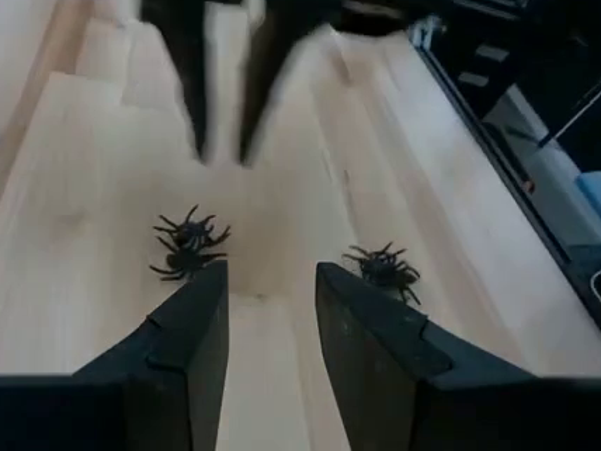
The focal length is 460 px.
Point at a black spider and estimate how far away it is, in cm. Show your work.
Position in the image: (386, 270)
Opposite edges: (352, 246), (415, 281)
Size in pixels = √((415 − 352)² + (281 − 246)²) = 72 px
Physical size ≈ 3.6 cm
Distance from the camera = focal length × physical size / size in pixels = 460 × 3.6 / 72 = 23.0 cm
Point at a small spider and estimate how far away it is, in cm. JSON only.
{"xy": [190, 233], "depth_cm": 21.4}
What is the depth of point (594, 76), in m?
2.27
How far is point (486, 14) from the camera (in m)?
0.55
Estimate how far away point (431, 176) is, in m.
0.31
